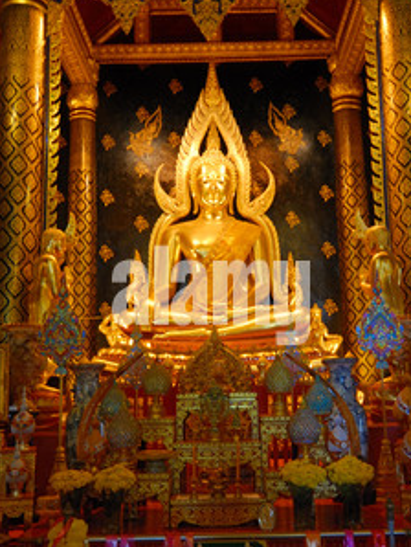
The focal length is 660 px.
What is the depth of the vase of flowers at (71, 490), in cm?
299.2
